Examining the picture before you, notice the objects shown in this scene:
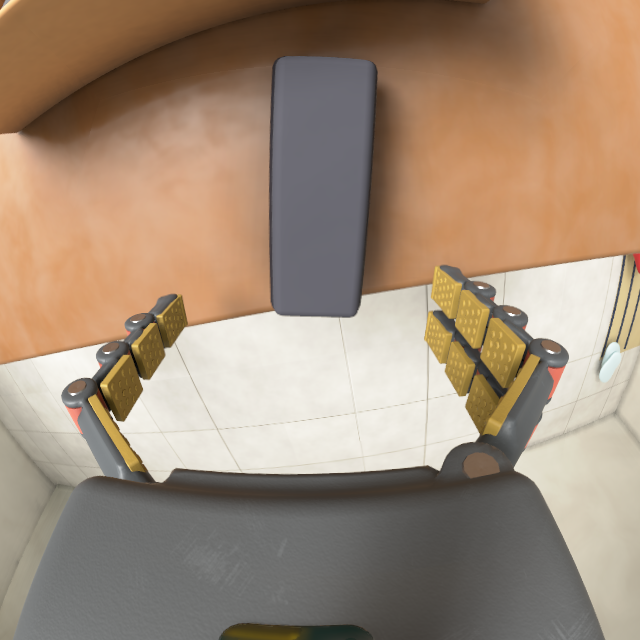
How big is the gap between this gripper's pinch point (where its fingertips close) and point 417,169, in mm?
104

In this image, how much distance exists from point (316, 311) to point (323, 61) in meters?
0.121

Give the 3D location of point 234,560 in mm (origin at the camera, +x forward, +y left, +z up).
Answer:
(36, 12, -34)

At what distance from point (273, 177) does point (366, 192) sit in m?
0.043

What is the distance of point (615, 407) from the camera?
4.593 ft

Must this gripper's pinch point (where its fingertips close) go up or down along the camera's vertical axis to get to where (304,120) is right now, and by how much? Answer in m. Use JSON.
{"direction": "up", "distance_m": 0.079}

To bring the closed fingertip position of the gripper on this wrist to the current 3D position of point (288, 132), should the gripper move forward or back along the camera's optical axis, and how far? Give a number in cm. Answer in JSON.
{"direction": "back", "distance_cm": 4.4}

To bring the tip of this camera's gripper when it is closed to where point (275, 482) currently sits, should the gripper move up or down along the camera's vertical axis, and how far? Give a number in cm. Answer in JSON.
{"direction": "down", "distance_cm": 3.7}

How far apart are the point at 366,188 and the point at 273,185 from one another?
0.042m

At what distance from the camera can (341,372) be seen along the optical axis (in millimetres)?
1173

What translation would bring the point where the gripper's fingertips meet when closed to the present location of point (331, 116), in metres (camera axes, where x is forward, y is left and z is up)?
(-0.047, -0.012, 0.080)

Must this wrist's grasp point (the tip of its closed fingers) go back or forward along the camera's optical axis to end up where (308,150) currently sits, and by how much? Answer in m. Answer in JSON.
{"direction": "back", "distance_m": 0.040}

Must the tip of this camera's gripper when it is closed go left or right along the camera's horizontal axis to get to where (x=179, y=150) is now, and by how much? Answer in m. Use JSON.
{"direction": "left", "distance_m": 0.077}

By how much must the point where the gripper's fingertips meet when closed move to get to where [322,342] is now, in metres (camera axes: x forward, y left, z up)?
(0.942, -0.016, -0.085)

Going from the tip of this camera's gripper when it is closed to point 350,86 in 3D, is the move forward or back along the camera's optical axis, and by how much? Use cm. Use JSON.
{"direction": "back", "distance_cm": 5.4}

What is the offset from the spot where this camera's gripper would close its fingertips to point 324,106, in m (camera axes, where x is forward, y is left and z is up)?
(-0.049, -0.009, 0.084)

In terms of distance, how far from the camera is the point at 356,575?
0.034 m

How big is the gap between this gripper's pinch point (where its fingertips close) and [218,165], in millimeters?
98

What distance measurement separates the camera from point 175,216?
0.182 metres

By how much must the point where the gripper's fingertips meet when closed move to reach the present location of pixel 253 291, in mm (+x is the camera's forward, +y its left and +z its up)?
(39, 36, 11)
